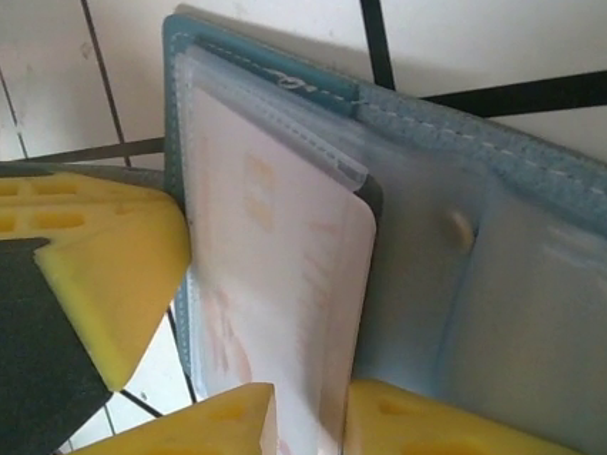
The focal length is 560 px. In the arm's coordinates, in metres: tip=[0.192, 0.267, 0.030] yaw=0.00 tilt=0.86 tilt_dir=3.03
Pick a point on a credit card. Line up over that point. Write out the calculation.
Credit card: at (275, 240)
Spot straight below the gripper: (331, 396)
Error right in the picture ≈ -0.015 m
Error up in the picture ≈ 0.024 m
Picture right, in the arm's axes = (cos(yaw), sin(yaw)) = (cos(0.00), sin(0.00)) = (1.000, 0.000)
Picture up, in the arm's axes = (-sin(yaw), cos(yaw)) = (0.000, 1.000)
Move = error right · picture right + error up · picture up = -0.015 · (1.000, 0.000) + 0.024 · (0.000, 1.000) = (-0.015, 0.024) m
Goal = tip + move = (0.192, 0.267) + (-0.015, 0.024) = (0.177, 0.291) m
Length of the move = √((-0.015)² + 0.024²) = 0.028 m
Lined up to begin with (within 0.02 m)? 0.028 ≥ 0.02, so no
